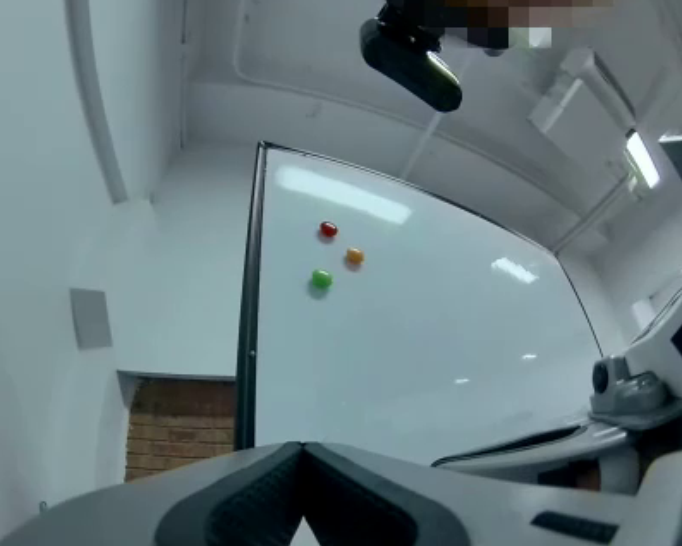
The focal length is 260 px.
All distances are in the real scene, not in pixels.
Query: Any idea how far the spot at pixel 179,315 is from the spot at pixel 325,83?
Result: ~68.8 inches.
Query: I'd like the distance from the camera to the spot at pixel 334,215.
Result: ~17.6 inches.
Query: Depth order question: does the spot at pixel 152,217 come after the spot at pixel 325,83 going away from the camera? Write 1 for yes and 0 for no.
Result: 0
Query: The spot at pixel 328,435 and the spot at pixel 146,184: which is further from the camera?
Result: The spot at pixel 146,184.
Query: Tell me the distance from the camera to the spot at pixel 203,191.
Result: ~53.4 inches.
Query: how about the spot at pixel 179,315, is it farther than 20 inches from the camera
Write 1 for yes and 0 for no.
Result: 1
Query: how far away is the spot at pixel 328,435 from the spot at pixel 152,217
Result: ~49.9 inches.
